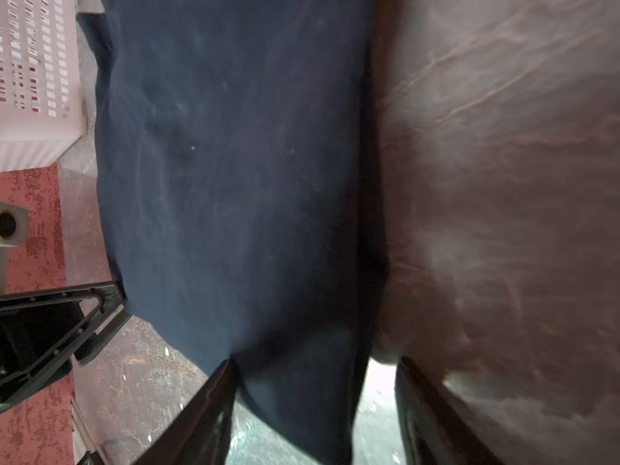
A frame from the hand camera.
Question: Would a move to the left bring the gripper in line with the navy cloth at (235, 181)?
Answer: yes

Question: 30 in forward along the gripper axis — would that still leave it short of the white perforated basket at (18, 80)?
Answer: no

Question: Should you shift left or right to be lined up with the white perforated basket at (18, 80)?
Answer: left

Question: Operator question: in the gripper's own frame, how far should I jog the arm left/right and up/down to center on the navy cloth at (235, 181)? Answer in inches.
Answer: 1.1 left and 2.3 up

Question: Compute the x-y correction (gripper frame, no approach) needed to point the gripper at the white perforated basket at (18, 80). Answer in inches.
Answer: 13.0 left and 3.7 up

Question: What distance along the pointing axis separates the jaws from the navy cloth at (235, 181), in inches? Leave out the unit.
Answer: 1.3

